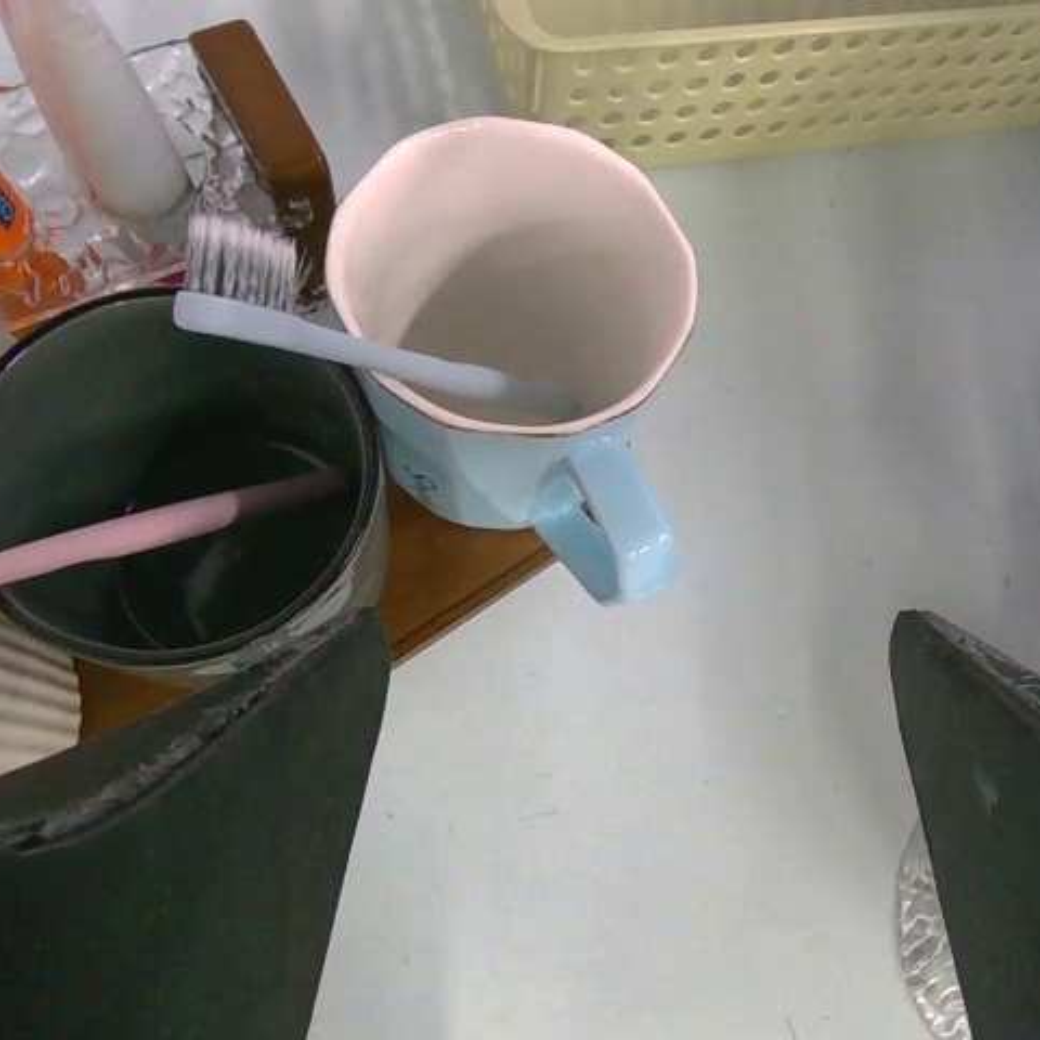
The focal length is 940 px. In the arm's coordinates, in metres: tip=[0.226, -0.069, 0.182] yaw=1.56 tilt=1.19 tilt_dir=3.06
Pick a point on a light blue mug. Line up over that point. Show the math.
Light blue mug: pixel (508, 248)
Spot straight below the gripper: (546, 739)
Error right in the image ≈ -0.023 m
Error up in the image ≈ 0.121 m
Image right, in the arm's axes = (cos(yaw), sin(yaw)) = (cos(1.56), sin(1.56)) = (0.011, 1.000)
Image up, in the arm's axes = (-sin(yaw), cos(yaw)) = (-1.000, 0.011)
Move = error right · image right + error up · image up = -0.023 · (0.011, 1.000) + 0.121 · (-1.000, 0.011) = (-0.121, -0.022) m
Goal = tip + move = (0.226, -0.069) + (-0.121, -0.022) = (0.105, -0.091) m
Length of the move = √((-0.121)² + (-0.022)²) = 0.123 m
Lined up already (within 0.02 m)? 0.123 ≥ 0.02, so no
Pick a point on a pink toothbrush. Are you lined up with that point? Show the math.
Pink toothbrush: pixel (157, 529)
Spot straight below the gripper: (546, 739)
Error right in the image ≈ -0.102 m
Error up in the image ≈ 0.039 m
Image right, in the arm's axes = (cos(yaw), sin(yaw)) = (cos(1.56), sin(1.56)) = (0.011, 1.000)
Image up, in the arm's axes = (-sin(yaw), cos(yaw)) = (-1.000, 0.011)
Move = error right · image right + error up · image up = -0.102 · (0.011, 1.000) + 0.039 · (-1.000, 0.011) = (-0.040, -0.102) m
Goal = tip + move = (0.226, -0.069) + (-0.040, -0.102) = (0.186, -0.171) m
Length of the move = √((-0.040)² + (-0.102)²) = 0.110 m
Lined up (within 0.02 m)? 0.110 ≥ 0.02, so no
